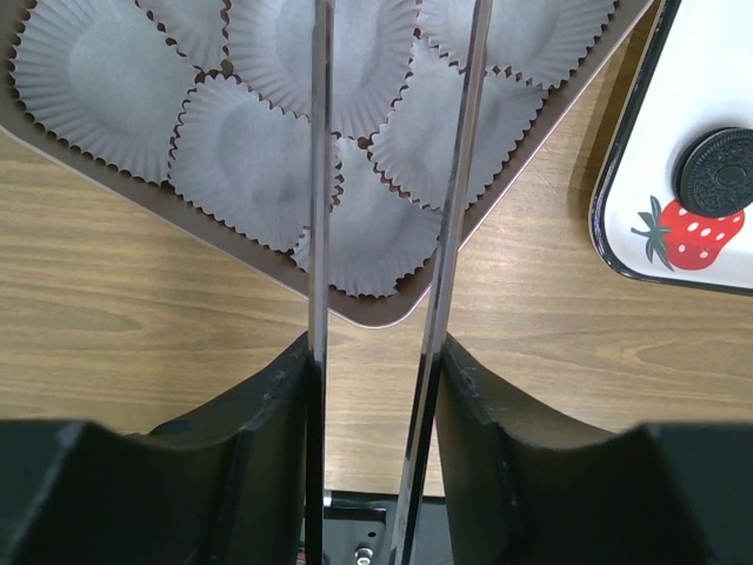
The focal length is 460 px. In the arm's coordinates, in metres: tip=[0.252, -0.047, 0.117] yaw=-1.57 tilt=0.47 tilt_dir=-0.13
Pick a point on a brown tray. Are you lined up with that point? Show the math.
Brown tray: pixel (372, 312)
Spot straight below the gripper: (365, 255)
Error right in the image ≈ 0.002 m
Error up in the image ≈ -0.023 m
Image right, in the arm's axes = (cos(yaw), sin(yaw)) = (cos(-1.57), sin(-1.57)) = (0.001, -1.000)
Image up, in the arm's axes = (-sin(yaw), cos(yaw)) = (1.000, 0.001)
Move = error right × image right + error up × image up = 0.002 × (0.001, -1.000) + (-0.023) × (1.000, 0.001) = (-0.023, -0.002) m
New position = tip + move = (0.252, -0.047) + (-0.023, -0.002) = (0.229, -0.049) m
Length of the move = √((-0.023)² + (-0.002)²) = 0.023 m
Lined up (within 0.02 m)? 0.023 ≥ 0.02, so no
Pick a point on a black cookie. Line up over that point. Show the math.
Black cookie: pixel (714, 171)
Spot straight below the gripper: (365, 255)
Error right in the image ≈ 0.178 m
Error up in the image ≈ 0.035 m
Image right, in the arm's axes = (cos(yaw), sin(yaw)) = (cos(-1.57), sin(-1.57)) = (0.001, -1.000)
Image up, in the arm's axes = (-sin(yaw), cos(yaw)) = (1.000, 0.001)
Move = error right × image right + error up × image up = 0.178 × (0.001, -1.000) + 0.035 × (1.000, 0.001) = (0.035, -0.178) m
New position = tip + move = (0.252, -0.047) + (0.035, -0.178) = (0.287, -0.225) m
Length of the move = √(0.035² + (-0.178)²) = 0.181 m
Lined up to begin with (within 0.02 m)? 0.181 ≥ 0.02, so no
